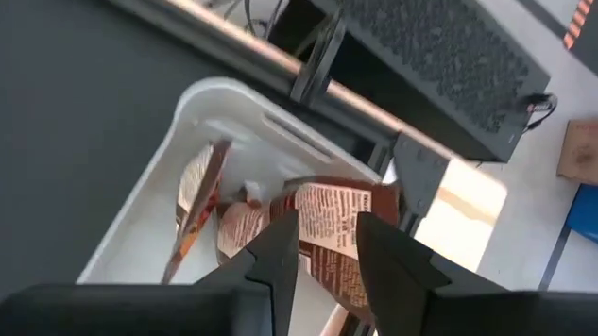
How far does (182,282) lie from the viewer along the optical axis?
0.770 feet

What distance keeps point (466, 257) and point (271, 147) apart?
0.247 metres

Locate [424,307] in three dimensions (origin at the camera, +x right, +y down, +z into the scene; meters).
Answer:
(0.024, 0.026, 0.057)

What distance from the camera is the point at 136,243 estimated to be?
0.223 metres

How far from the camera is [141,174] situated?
224 millimetres

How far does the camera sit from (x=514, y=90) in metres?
0.698

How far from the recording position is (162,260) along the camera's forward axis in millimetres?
230

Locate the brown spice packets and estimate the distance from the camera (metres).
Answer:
(323, 220), 0.186 metres

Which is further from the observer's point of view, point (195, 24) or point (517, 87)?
point (517, 87)

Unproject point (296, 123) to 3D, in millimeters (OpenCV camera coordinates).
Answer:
(-2, -25, 173)

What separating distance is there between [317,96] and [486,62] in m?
0.614

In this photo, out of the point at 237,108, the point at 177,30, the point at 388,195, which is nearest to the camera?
the point at 388,195

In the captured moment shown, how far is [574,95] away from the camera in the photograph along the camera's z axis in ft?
5.158

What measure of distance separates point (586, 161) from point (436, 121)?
1.362 m

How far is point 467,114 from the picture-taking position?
0.662m

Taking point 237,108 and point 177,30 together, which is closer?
point 237,108

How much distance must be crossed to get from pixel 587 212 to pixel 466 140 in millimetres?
1466

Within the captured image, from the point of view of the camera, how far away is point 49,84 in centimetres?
20.3
